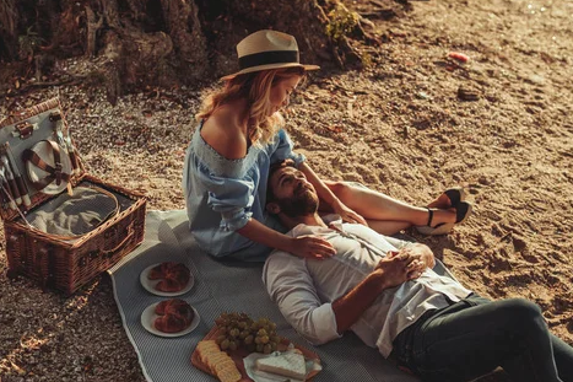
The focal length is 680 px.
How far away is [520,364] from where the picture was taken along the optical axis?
3405mm

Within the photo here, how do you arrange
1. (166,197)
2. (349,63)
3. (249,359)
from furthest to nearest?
(349,63) → (166,197) → (249,359)

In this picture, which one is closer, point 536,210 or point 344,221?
point 344,221

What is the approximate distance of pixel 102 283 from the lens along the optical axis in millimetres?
4337

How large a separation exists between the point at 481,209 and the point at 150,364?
3.17m

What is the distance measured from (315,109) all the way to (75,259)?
11.2 feet

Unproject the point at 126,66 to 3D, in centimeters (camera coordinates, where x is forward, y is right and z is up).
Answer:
(662, -153, 119)

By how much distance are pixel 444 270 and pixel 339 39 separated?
3.78m

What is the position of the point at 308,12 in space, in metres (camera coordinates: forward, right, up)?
(7.42, 0.24, 1.93)

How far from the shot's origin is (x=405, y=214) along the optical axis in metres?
5.03

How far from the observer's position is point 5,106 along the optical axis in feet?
21.0

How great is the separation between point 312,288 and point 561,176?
335cm

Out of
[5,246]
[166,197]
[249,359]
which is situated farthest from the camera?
[166,197]

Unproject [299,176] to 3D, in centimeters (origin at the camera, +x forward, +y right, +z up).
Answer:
(434, 9, 9)

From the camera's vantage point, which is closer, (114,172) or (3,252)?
(3,252)

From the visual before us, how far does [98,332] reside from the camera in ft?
13.1

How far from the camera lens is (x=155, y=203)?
5323 millimetres

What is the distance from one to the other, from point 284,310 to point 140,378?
0.87m

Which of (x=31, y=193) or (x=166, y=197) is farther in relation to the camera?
(x=166, y=197)

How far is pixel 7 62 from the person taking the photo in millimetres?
6722

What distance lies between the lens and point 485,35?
28.4ft

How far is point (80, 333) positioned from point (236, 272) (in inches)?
41.3

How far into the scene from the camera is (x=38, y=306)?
408 centimetres
